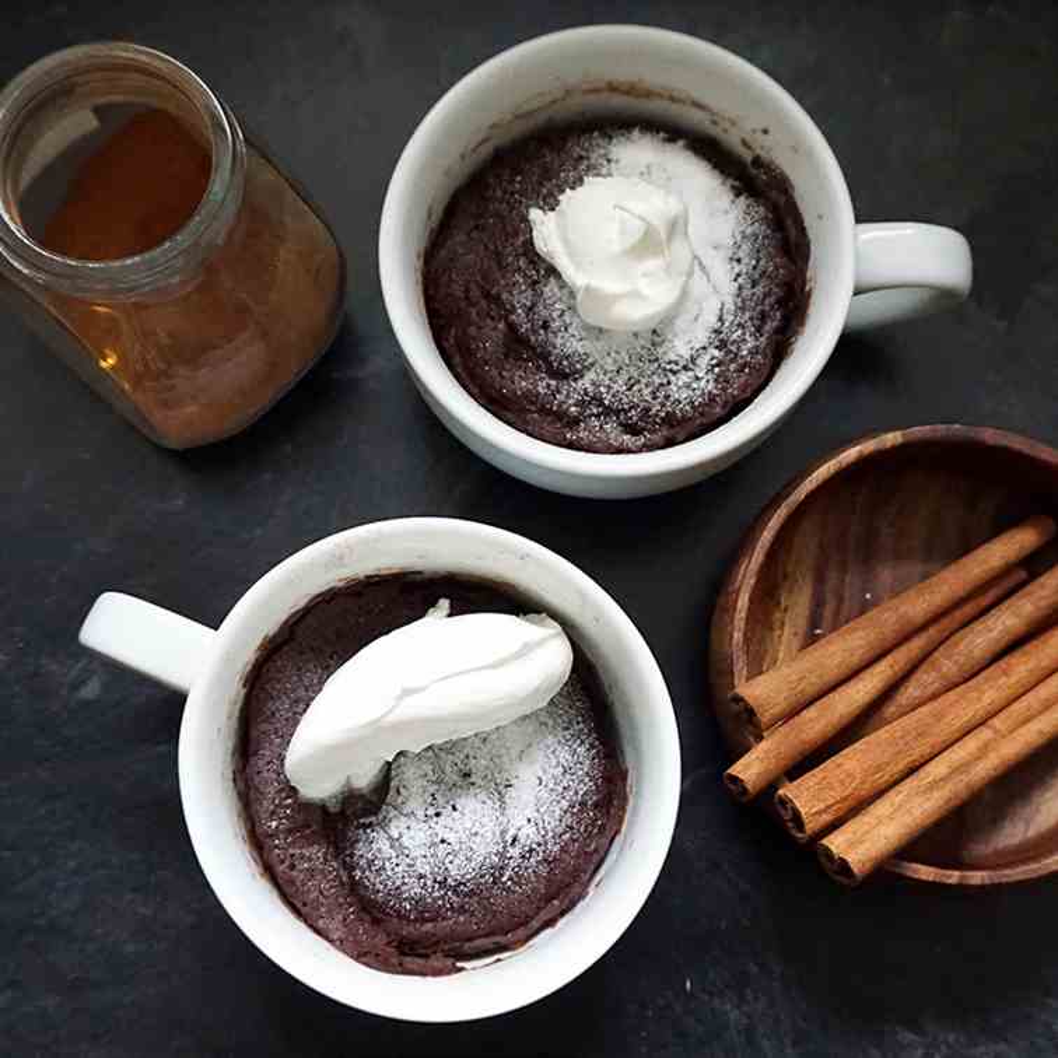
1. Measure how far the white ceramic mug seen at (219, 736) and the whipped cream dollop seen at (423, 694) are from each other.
Straight line: 4.5 centimetres.
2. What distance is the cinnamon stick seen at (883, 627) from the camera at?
It's roughly 56.7 centimetres from the lens.
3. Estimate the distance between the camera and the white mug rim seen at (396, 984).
It's about 50.8 centimetres away.
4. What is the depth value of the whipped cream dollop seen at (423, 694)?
Approximately 51.0 centimetres.
